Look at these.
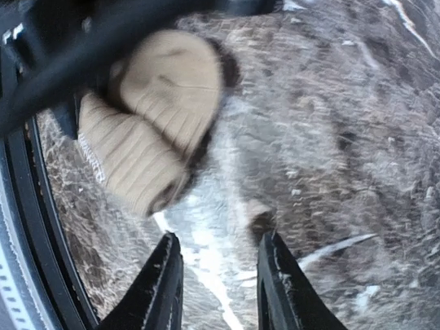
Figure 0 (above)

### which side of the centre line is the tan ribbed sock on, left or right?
left

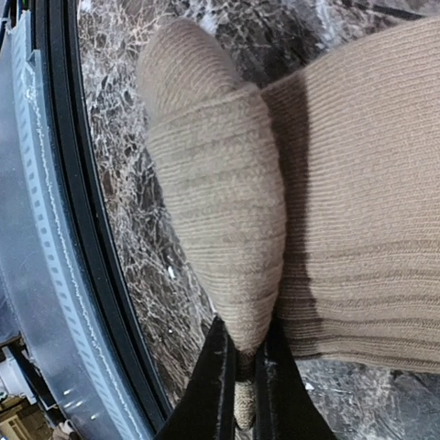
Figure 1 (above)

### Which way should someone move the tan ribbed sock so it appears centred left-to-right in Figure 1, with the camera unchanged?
left

